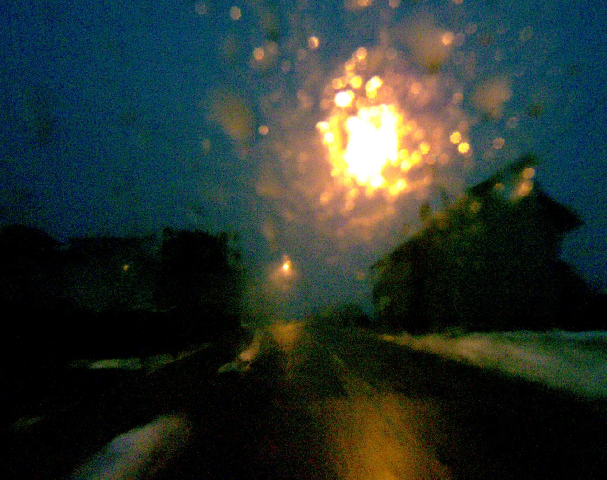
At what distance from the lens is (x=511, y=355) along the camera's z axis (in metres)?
11.0

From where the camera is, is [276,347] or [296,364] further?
[276,347]

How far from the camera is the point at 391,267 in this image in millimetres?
34762

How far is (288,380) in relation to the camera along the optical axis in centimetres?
951

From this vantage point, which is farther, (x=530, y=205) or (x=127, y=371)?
(x=530, y=205)

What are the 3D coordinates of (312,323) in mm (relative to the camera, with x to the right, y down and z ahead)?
(1191, 11245, 54436)

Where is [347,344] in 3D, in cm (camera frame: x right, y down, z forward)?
(211, 504, 1919)

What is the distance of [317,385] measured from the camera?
340 inches

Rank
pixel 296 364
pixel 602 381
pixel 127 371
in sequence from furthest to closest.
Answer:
1. pixel 296 364
2. pixel 127 371
3. pixel 602 381

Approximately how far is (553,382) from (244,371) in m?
6.83

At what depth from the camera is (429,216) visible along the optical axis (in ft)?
120

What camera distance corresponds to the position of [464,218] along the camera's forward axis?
2843 centimetres

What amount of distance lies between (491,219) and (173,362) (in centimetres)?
2440

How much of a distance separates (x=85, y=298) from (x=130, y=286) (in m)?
3.87

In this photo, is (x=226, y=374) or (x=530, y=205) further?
(x=530, y=205)

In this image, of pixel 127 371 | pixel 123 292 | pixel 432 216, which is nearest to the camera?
pixel 127 371

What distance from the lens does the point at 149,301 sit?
127ft

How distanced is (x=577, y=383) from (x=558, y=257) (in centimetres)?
2395

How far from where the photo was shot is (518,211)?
28.7m

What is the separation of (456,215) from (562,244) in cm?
785

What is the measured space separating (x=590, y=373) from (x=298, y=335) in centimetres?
1977

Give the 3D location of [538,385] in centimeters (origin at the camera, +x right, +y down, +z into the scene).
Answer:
(466, 287, 772)

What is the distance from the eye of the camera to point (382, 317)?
36716mm
